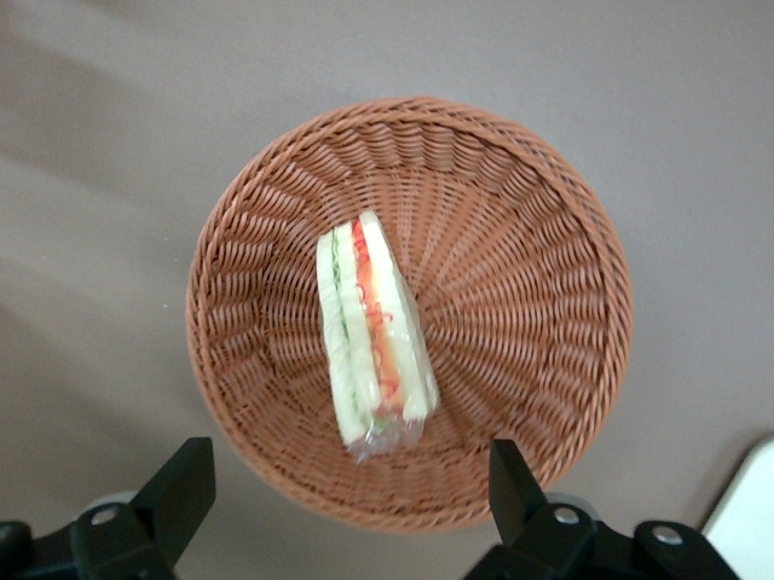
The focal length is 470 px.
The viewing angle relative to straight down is 9 deg.
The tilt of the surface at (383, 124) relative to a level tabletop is 62 deg.
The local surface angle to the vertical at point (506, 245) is 84 deg.
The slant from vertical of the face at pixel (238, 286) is 30 deg.
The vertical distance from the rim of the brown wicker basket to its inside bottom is 4 cm.
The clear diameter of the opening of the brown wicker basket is 27 cm.
